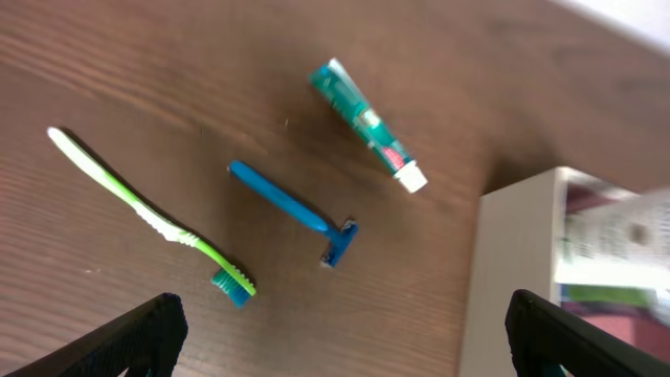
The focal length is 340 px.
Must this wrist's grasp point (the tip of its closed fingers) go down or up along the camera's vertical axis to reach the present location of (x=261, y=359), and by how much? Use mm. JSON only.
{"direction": "down", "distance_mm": 89}

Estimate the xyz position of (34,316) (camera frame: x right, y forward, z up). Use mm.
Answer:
(-195, 216, -82)

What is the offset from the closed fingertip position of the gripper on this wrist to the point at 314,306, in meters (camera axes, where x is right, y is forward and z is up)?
(-0.017, 0.168, -0.057)

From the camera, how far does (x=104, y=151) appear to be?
0.254 metres

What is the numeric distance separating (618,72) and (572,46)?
2.98 inches

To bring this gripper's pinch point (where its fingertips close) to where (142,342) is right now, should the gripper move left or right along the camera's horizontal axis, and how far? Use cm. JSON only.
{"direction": "left", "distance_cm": 4.3}

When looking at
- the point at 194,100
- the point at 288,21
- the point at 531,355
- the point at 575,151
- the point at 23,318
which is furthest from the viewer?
the point at 575,151

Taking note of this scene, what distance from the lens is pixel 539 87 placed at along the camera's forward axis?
39.8 cm

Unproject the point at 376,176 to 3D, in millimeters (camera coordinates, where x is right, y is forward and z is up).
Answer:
(35, 308, 12)

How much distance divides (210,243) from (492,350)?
0.225 m

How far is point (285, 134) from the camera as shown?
29.6 centimetres

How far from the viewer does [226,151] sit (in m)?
0.279

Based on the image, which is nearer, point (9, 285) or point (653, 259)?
point (653, 259)

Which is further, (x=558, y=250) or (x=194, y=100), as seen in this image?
(x=194, y=100)

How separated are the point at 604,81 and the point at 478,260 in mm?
326

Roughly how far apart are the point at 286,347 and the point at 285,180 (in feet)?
0.422

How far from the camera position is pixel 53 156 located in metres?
0.244

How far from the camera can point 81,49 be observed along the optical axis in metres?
0.270

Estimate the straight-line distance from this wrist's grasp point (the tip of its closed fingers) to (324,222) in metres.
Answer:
0.172

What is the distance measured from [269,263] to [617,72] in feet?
1.660

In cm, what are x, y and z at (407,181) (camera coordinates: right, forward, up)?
(6.1, 29.7, 0.7)

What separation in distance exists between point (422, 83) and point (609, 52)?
0.304 meters

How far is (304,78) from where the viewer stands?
0.317 metres

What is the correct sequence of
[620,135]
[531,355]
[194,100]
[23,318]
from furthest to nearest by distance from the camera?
1. [620,135]
2. [194,100]
3. [23,318]
4. [531,355]

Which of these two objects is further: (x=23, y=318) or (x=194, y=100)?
(x=194, y=100)

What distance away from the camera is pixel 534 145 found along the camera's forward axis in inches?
14.60

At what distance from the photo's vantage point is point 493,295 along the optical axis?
267mm
